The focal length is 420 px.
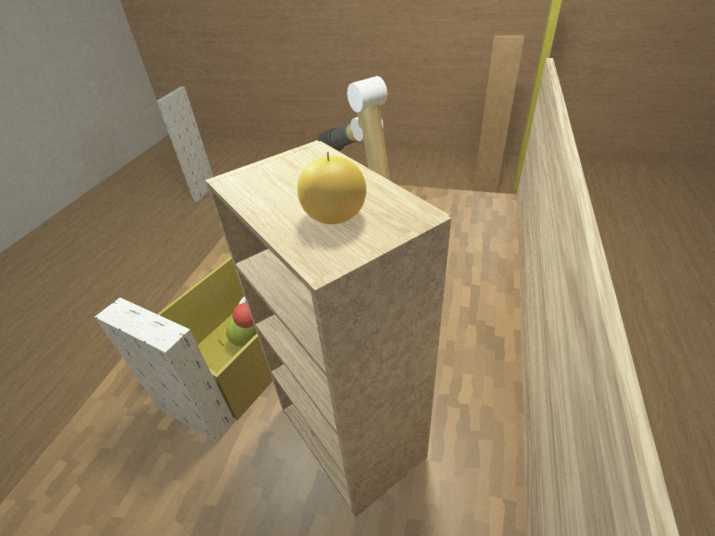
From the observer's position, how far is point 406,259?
1.540 feet

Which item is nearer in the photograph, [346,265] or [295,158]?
[346,265]

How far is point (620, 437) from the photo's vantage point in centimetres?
41.7

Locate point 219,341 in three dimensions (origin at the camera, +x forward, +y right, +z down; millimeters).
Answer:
(1136, -373, 199)

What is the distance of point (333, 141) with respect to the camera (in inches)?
57.02

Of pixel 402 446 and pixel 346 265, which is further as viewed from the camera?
pixel 402 446

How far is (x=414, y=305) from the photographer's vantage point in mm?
531

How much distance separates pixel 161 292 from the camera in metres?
2.699

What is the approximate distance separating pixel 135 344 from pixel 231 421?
11.79 inches

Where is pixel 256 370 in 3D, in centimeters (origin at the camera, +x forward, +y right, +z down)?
(96.1, -23.2, 23.4)

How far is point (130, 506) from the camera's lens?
83.4 centimetres

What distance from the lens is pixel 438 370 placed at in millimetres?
1030

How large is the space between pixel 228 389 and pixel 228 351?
0.752 ft

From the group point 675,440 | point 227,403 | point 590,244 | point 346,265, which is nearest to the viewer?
point 346,265

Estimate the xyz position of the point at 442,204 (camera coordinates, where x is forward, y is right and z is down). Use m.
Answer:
(1.588, 0.323, -0.242)

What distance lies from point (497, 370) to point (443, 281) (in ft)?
1.886

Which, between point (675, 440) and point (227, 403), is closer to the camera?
point (227, 403)

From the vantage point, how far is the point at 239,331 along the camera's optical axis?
3.503 ft

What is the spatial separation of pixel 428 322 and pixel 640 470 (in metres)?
0.276

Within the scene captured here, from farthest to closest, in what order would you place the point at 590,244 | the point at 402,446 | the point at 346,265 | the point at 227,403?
the point at 227,403, the point at 402,446, the point at 590,244, the point at 346,265

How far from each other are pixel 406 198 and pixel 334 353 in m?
0.206

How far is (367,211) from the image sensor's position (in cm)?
50.4

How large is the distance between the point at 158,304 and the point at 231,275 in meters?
1.720
